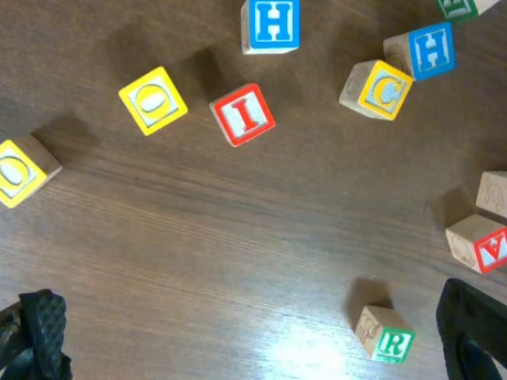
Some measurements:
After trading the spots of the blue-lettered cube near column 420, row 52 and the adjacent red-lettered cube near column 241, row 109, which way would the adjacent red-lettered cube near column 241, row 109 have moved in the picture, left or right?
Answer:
right
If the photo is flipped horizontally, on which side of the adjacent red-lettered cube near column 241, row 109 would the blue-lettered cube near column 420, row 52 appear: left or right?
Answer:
left
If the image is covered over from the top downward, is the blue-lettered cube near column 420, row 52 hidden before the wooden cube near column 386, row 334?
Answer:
yes
